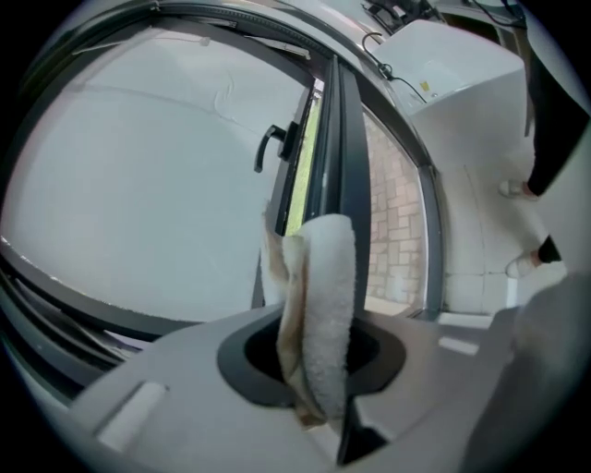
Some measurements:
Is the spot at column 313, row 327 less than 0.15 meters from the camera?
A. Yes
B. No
A

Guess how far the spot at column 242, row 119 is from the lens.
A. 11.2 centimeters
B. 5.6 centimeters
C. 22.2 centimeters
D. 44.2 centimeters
C

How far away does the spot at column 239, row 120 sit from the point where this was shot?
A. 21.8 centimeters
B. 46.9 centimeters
A

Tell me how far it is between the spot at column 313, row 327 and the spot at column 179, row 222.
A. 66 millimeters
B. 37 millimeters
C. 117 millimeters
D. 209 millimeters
D

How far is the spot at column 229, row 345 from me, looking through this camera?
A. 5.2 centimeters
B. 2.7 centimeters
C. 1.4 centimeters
A

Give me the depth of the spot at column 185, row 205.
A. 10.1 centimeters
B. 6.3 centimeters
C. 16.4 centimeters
C

